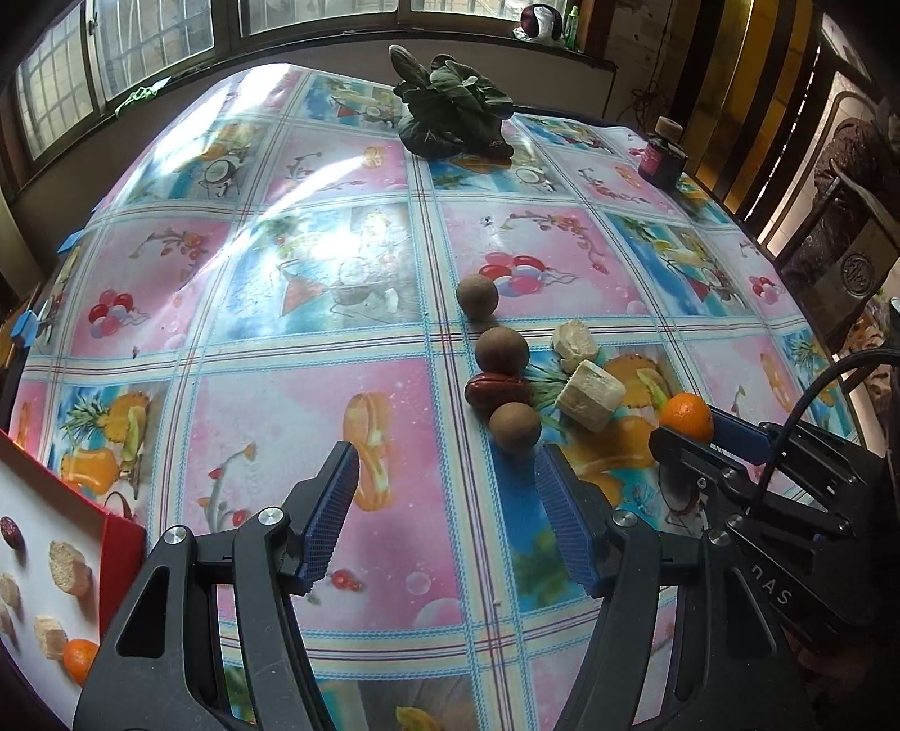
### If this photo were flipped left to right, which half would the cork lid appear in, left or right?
left

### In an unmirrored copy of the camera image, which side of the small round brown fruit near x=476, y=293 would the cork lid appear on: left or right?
right

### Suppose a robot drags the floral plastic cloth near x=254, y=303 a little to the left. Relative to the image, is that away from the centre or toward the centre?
away from the centre

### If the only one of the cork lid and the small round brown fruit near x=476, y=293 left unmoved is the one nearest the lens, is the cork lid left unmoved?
no

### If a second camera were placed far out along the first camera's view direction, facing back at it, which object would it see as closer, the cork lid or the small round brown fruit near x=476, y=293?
the cork lid

